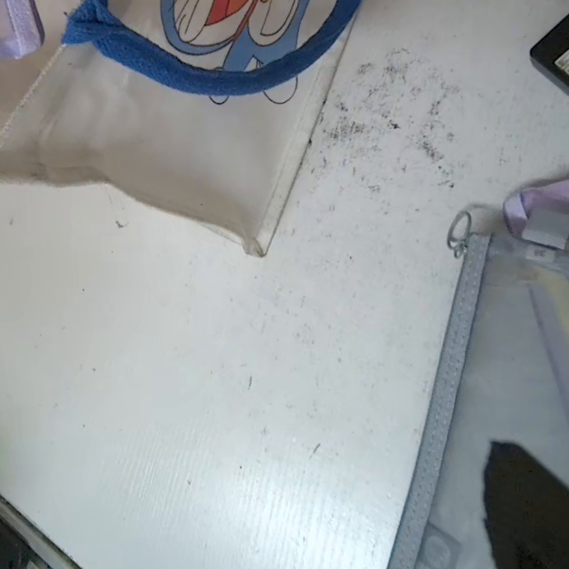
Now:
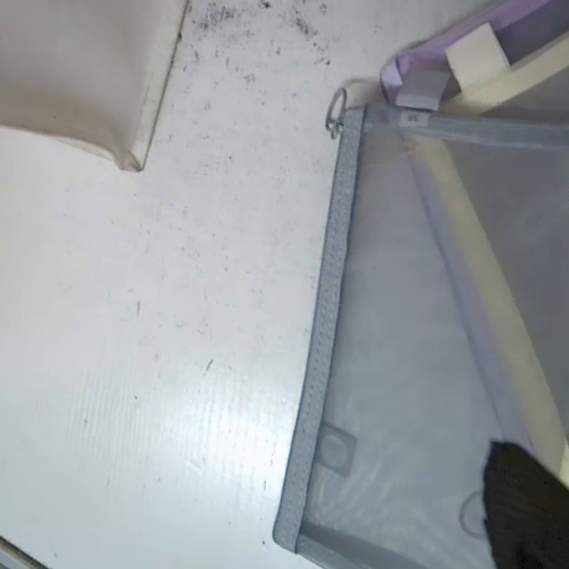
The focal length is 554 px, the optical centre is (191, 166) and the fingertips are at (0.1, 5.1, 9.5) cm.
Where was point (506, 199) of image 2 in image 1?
out of view
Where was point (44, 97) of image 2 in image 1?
[192, 185]
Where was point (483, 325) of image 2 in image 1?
out of view
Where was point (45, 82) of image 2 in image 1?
[192, 171]
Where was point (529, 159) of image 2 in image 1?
out of view
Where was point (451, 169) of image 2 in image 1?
out of view
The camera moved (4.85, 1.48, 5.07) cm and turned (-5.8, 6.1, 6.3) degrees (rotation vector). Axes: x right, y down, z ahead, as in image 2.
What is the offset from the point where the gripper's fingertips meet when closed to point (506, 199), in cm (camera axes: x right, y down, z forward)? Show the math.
Match in image 1: out of view, so can't triangulate
Estimated depth ≈ 25.9 cm
Right of the camera = (x − centre x) × depth ÷ focal length = (506 − 191) × 25.9 ÷ 554 = 14.7 cm
Down from the camera = (y − centre y) × depth ÷ focal length = (199 − 166) × 25.9 ÷ 554 = 1.5 cm
Offset = (right, down, depth) − fingertips = (14.7, 1.5, 25.9) − (0.1, 5.1, 9.5) = (14.6, -3.6, 16.4) cm
Between the fingers? no
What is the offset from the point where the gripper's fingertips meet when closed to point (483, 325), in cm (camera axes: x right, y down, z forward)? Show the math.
Match in image 1: out of view, so can't triangulate
Estimated depth ≈ 26.6 cm
Right of the camera ≈ 14.0 cm
Down from the camera ≈ 7.1 cm
Offset = (right, down, depth) − fingertips = (14.0, 7.1, 26.6) − (0.1, 5.1, 9.5) = (13.9, 2.0, 17.1) cm
Between the fingers? no
